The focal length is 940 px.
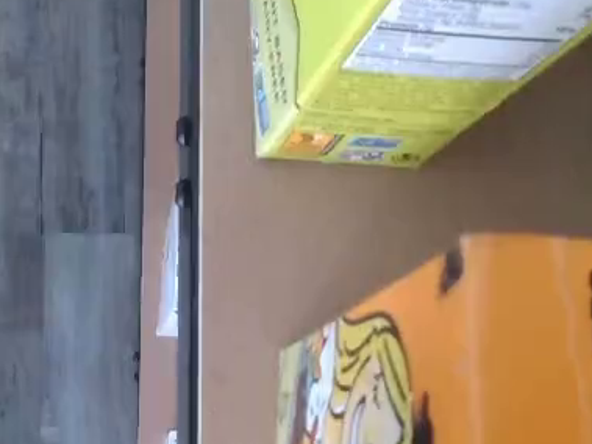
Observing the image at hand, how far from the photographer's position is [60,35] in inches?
40.18

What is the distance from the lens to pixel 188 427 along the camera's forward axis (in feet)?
0.896

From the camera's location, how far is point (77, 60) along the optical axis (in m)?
1.017

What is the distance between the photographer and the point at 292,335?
10.31 inches

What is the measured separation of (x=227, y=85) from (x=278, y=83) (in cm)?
3.9

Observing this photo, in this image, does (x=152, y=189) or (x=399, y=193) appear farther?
(x=152, y=189)

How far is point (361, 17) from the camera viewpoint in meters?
0.183

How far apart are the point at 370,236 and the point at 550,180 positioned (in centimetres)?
5.9

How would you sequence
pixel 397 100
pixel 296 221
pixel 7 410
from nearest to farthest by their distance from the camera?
pixel 397 100 → pixel 296 221 → pixel 7 410

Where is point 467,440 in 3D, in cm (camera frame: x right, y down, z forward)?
(2.1, 2.6, 11.5)

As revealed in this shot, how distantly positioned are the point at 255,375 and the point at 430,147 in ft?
0.259

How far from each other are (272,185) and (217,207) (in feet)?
0.056

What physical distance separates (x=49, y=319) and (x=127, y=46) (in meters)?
0.312

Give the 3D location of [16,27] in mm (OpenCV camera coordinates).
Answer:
(-305, -212, 1015)

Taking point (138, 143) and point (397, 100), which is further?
point (138, 143)

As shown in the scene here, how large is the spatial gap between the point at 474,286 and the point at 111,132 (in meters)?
0.919

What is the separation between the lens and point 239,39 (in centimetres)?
28.0

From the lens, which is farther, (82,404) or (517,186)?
(82,404)

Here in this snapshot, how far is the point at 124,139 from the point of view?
100.4 cm

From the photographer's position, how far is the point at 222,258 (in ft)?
0.866

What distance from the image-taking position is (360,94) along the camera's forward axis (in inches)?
8.68

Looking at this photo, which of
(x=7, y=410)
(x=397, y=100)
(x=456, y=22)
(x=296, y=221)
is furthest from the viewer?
(x=7, y=410)

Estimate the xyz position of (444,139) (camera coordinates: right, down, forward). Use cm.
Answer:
(4.0, -2.2, 25.4)
